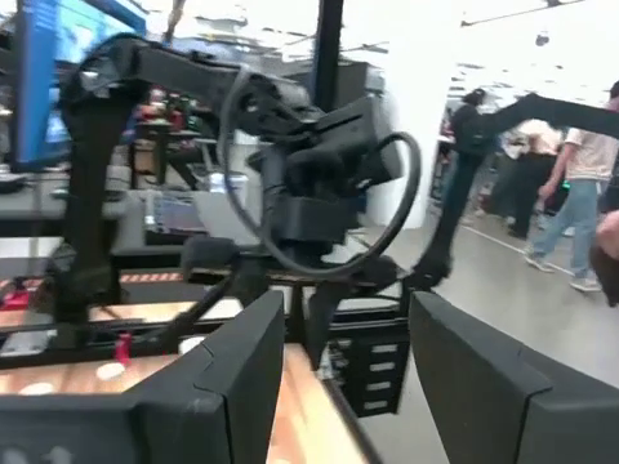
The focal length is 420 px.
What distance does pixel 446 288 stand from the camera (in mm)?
3222

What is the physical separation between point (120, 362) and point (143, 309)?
15.2cm

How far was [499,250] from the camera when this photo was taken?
14.043 ft

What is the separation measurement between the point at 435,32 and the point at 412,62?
33.8 cm

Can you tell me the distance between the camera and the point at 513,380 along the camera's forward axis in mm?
61

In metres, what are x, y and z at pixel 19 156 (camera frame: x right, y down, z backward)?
(-0.525, -0.137, -0.752)

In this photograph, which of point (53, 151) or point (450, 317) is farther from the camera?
point (53, 151)

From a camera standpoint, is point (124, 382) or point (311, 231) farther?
point (124, 382)

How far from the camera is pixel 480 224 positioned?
15.545 ft

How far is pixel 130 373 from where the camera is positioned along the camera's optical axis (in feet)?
1.97

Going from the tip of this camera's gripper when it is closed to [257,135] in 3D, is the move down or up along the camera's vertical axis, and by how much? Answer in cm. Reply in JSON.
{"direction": "up", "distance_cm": 11.0}

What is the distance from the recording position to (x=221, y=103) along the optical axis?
40.0 cm

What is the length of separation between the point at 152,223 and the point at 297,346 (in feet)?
1.62

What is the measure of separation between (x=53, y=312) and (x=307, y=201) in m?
0.47

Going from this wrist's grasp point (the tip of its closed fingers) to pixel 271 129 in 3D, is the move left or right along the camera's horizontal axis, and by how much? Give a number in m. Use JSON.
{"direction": "left", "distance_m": 0.045}

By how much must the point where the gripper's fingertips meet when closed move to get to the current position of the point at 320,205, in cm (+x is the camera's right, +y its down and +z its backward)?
(-0.2, -4.1, -22.5)

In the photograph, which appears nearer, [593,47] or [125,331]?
[125,331]

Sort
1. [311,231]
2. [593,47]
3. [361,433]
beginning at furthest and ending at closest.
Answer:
[593,47]
[361,433]
[311,231]

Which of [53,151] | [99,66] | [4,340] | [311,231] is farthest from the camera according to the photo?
[53,151]

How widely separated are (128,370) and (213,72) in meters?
0.44

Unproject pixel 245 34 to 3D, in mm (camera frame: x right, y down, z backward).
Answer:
(-707, -2193, -4627)

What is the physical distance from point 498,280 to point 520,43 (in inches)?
110.74

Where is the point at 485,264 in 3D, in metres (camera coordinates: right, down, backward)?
(1.618, 0.303, -3.824)

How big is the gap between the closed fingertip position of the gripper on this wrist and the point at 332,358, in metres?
0.70

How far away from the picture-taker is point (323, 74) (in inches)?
23.88

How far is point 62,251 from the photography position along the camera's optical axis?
567 mm

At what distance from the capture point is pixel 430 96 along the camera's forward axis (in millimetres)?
4024
